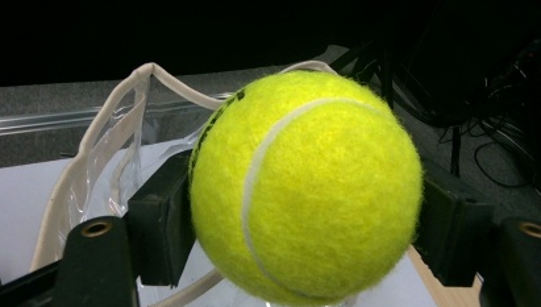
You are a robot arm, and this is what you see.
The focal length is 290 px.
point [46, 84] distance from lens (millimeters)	1241
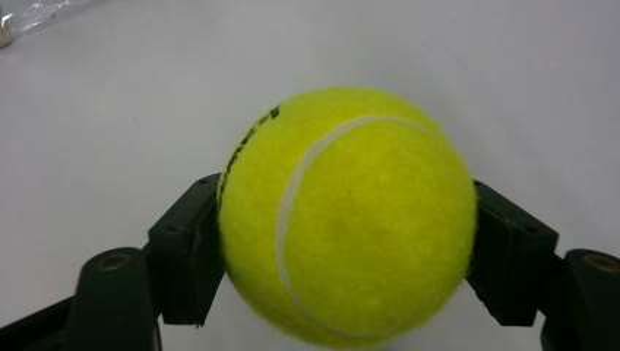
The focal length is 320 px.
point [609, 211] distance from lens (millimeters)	154
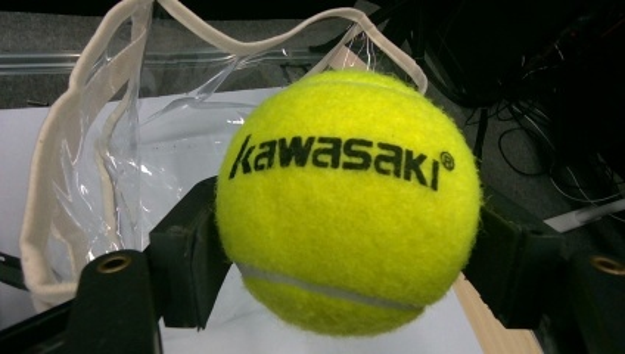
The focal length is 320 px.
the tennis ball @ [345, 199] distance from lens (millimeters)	59
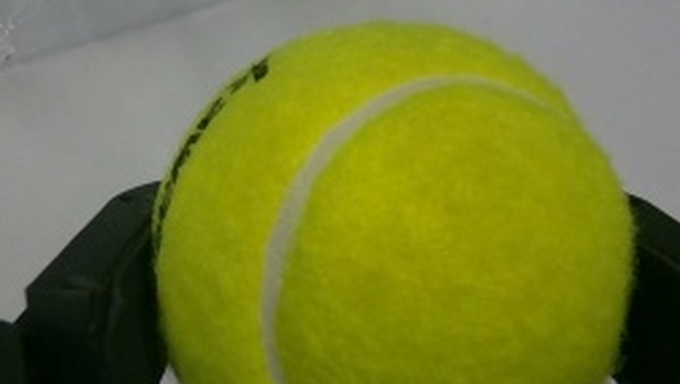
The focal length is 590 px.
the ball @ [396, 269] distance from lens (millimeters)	60
